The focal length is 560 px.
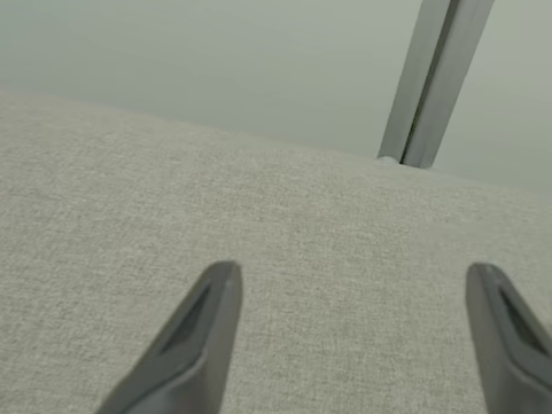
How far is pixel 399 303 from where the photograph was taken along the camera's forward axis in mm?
267

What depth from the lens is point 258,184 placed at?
1.147 feet

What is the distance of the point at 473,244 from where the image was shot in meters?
0.325

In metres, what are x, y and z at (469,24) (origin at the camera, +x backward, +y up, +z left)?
(-0.646, 0.213, -0.227)

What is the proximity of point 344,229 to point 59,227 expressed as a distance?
147mm

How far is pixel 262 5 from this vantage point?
2.108 feet

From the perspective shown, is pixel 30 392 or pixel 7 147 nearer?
pixel 30 392

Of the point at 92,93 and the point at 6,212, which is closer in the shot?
the point at 6,212

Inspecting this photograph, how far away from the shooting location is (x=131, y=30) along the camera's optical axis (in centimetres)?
66.3

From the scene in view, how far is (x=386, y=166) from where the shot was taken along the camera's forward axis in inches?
16.73

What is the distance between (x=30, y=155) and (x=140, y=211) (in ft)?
0.276

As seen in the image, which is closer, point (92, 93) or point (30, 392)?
point (30, 392)

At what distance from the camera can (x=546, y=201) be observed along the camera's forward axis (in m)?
0.412

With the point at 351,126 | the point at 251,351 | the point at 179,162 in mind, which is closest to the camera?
the point at 251,351

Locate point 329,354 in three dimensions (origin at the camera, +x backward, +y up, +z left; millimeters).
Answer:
(-233, -63, -23)

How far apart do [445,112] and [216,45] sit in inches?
11.44

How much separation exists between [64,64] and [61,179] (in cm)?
41.6

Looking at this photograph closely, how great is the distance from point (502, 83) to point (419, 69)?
10.5 cm

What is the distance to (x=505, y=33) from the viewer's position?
64.6 cm

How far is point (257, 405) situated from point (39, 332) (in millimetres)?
90

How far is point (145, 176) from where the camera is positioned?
1.095 feet

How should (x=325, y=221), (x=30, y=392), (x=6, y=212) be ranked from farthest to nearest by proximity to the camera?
(x=325, y=221) > (x=6, y=212) > (x=30, y=392)

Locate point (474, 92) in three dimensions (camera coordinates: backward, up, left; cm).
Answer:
(-68.3, 14.3, -24.7)
